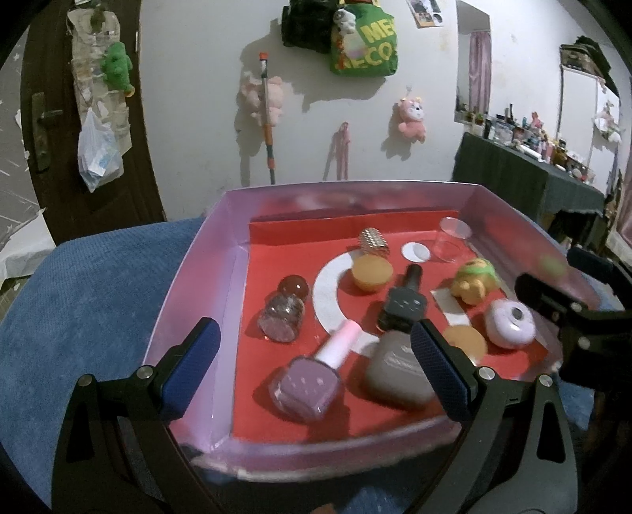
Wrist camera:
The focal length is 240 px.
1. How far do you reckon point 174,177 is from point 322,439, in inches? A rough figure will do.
56 in.
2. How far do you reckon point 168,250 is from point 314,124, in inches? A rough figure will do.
42 in.
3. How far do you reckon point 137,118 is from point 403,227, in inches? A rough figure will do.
52 in.
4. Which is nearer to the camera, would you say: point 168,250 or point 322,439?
Point 322,439.
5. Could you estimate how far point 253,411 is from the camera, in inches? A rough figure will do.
5 in.
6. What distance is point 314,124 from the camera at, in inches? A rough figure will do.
43 in.
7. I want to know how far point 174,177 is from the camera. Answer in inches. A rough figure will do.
46 in.
